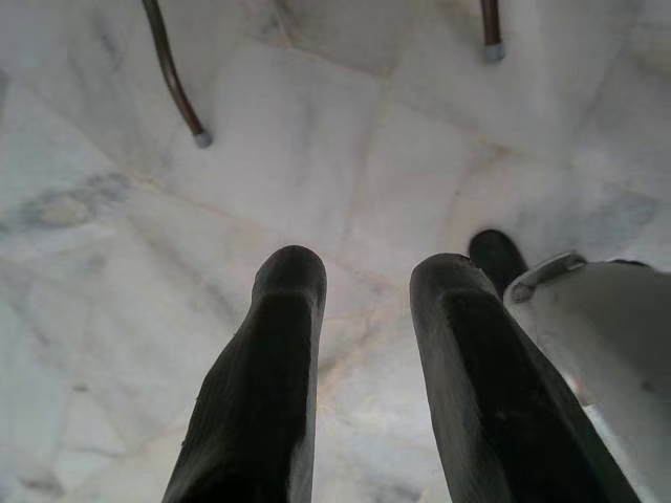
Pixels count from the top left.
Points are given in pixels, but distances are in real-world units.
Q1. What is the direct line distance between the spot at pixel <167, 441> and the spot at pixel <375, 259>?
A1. about 51.4 centimeters

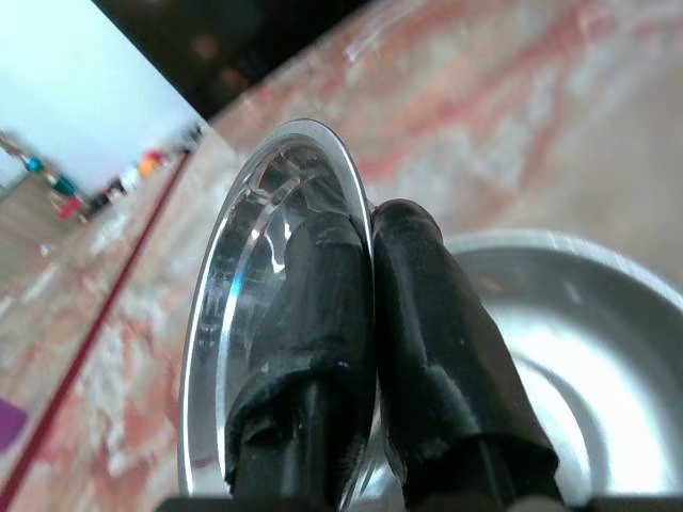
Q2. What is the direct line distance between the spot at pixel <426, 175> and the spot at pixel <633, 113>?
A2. about 13.6 centimeters

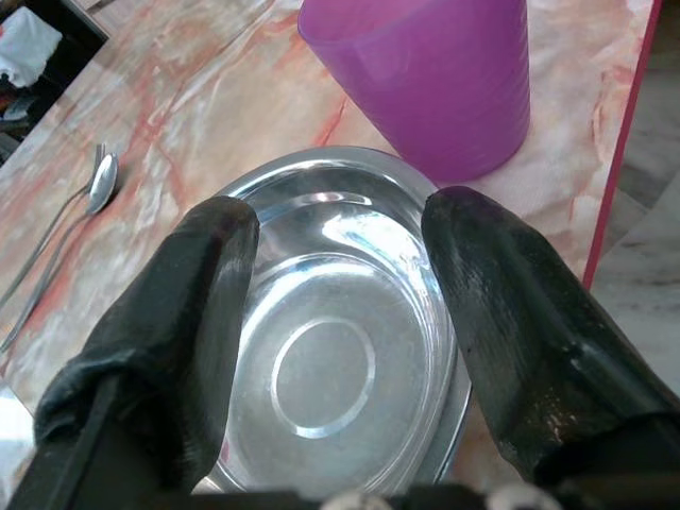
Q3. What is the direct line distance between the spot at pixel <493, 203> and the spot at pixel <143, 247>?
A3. about 28.1 centimeters

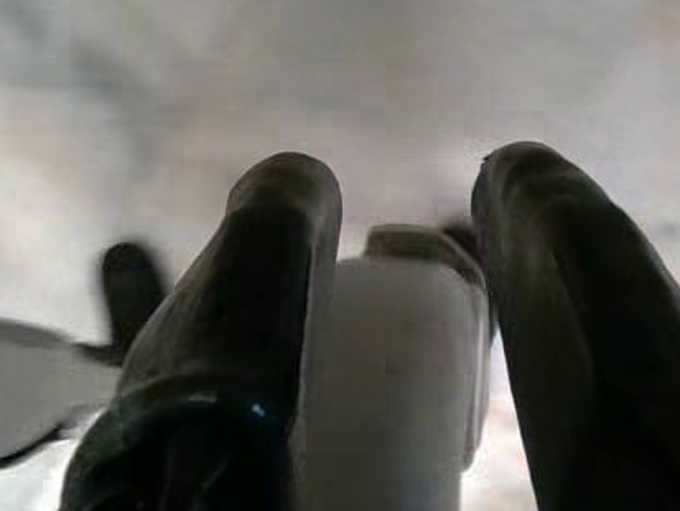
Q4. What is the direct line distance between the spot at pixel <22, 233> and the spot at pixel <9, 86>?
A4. about 17.7 centimeters

